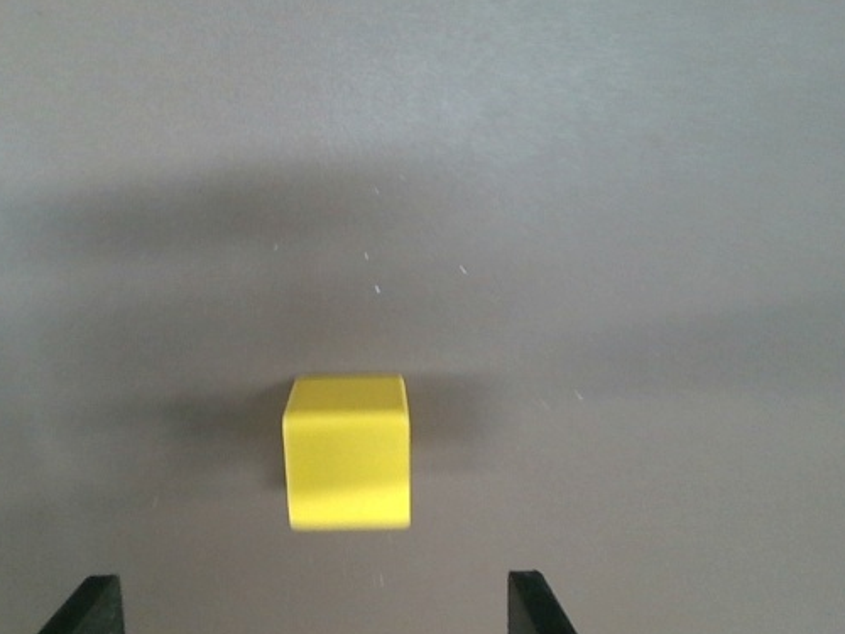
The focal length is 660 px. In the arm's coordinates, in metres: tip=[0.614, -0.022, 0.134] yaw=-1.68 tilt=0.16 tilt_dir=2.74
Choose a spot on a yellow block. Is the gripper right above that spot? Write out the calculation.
Yellow block: pixel (345, 421)
Where the gripper would land: (340, 435)
Error right in the image ~ 0.002 m
Error up in the image ~ 0.005 m
Image right, in the arm's axes = (cos(yaw), sin(yaw)) = (cos(-1.68), sin(-1.68)) = (-0.109, -0.994)
Image up, in the arm's axes = (-sin(yaw), cos(yaw)) = (0.994, -0.109)
Move = error right * image right + error up * image up = 0.002 * (-0.109, -0.994) + 0.005 * (0.994, -0.109) = (0.005, -0.003) m
Goal = tip + move = (0.614, -0.022) + (0.005, -0.003) = (0.619, -0.025) m
Distance to move = sqrt(0.005**2 + (-0.003)**2) = 0.006 m
Lined up (within 0.02 m)? 0.006 < 0.02, so yes
